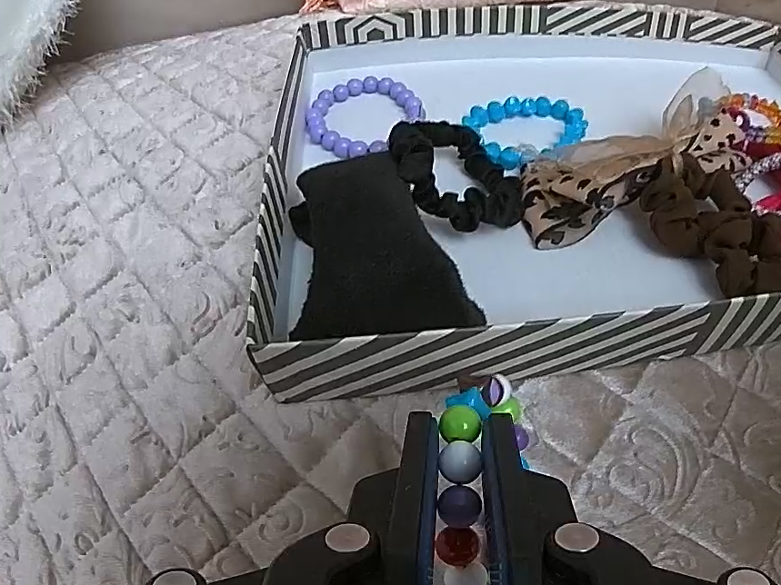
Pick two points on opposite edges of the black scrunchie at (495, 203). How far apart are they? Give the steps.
Actual size ~ 6.0 cm
Opposite edges: (401, 123), (501, 227)
Size in the image = sqrt((501 - 401)**2 + (227 - 123)**2) = 144 px
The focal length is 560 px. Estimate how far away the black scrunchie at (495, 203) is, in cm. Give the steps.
Distance = focal length * actual size / size in the image = 560 * 6.0 / 144 = 23.3 cm
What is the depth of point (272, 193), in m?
0.20
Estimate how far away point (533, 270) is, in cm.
22.0
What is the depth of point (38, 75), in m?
0.31
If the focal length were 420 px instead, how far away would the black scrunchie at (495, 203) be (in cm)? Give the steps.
Distance = focal length * actual size / size in the image = 420 * 6.0 / 144 = 17.5 cm
